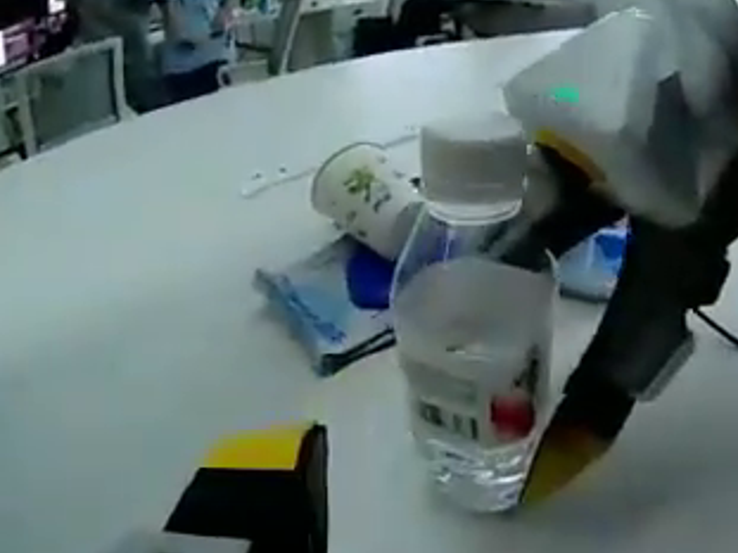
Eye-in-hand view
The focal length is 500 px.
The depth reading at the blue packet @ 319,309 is 36 centimeters.
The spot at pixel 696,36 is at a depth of 10 centimeters.
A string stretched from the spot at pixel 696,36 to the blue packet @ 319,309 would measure 30 centimeters.
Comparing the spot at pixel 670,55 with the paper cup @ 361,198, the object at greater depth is the paper cup @ 361,198.
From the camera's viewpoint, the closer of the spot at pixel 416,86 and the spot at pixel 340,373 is the spot at pixel 340,373.
